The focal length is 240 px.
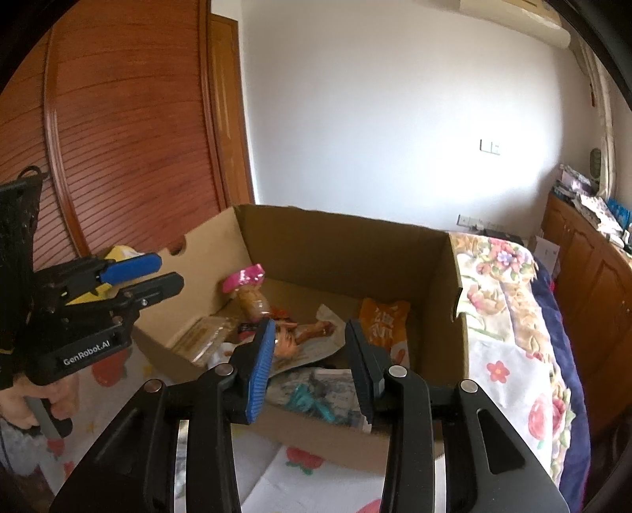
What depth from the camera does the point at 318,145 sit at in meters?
1.717

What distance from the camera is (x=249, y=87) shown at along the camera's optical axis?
63.54 inches

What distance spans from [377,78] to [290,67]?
0.664 meters

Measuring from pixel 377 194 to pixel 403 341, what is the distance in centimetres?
166.6

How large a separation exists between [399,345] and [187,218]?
938mm

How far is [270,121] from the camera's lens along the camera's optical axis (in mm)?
1745

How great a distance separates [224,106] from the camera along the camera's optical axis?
4.936 ft

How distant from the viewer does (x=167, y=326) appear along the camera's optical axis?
24.8cm

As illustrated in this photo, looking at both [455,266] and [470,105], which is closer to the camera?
[455,266]

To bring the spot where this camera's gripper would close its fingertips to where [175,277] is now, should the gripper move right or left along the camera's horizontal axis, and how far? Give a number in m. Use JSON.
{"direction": "left", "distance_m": 0.098}

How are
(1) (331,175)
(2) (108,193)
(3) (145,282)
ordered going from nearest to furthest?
(3) (145,282) < (2) (108,193) < (1) (331,175)

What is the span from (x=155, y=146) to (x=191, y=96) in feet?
0.905

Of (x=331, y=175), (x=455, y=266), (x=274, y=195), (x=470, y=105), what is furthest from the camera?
(x=274, y=195)

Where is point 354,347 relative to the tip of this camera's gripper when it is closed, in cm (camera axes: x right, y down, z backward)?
(1.7, -0.1, 3.4)

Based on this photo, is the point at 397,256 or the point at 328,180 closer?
the point at 397,256

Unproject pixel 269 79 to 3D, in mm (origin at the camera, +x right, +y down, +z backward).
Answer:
(-326, -1448, -1530)

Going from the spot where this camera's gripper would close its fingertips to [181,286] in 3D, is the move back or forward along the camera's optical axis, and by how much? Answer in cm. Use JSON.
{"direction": "forward", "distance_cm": 3.2}

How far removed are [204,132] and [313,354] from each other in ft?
3.312

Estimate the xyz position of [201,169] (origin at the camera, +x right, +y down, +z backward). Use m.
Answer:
(-0.464, -0.393, -0.912)

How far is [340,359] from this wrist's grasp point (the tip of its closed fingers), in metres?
0.140

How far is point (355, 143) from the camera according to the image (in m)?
1.598

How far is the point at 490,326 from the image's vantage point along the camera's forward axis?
1.805ft

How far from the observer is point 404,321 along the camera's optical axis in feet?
0.896

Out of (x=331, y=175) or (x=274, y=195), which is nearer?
(x=331, y=175)

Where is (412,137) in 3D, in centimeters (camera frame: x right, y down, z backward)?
(70.0, -85.1, -140.8)

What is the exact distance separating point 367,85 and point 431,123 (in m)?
0.510

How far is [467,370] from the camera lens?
104 millimetres
